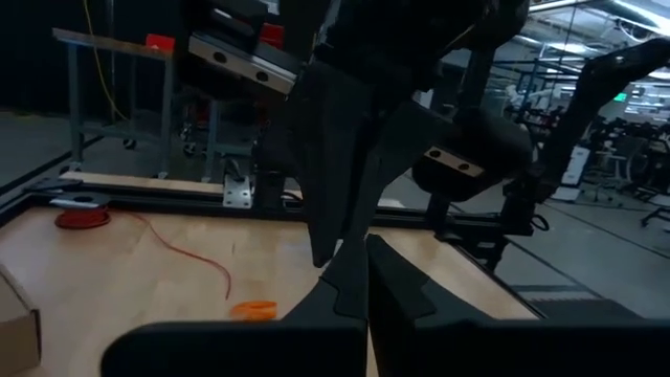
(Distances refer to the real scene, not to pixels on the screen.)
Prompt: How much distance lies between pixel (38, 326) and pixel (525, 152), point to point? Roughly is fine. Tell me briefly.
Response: About 0.4 meters.

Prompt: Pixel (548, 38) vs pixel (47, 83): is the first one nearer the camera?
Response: No.

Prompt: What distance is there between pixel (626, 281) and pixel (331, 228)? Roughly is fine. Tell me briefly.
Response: Straight line: 3.3 meters.

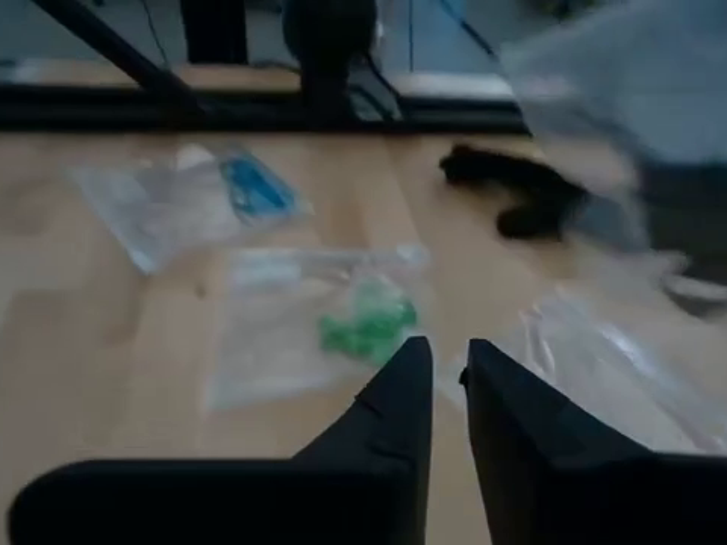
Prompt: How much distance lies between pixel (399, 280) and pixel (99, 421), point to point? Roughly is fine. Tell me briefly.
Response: About 0.2 meters.

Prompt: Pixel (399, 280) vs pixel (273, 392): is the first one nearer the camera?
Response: No.

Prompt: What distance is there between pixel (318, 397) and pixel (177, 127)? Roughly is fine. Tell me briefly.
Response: Straight line: 0.4 meters.

